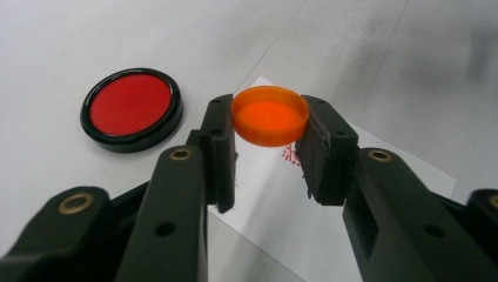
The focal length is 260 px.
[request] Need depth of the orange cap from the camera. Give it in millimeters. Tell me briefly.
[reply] Depth: 85mm.
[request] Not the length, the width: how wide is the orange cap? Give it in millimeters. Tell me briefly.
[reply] Just about 25mm.
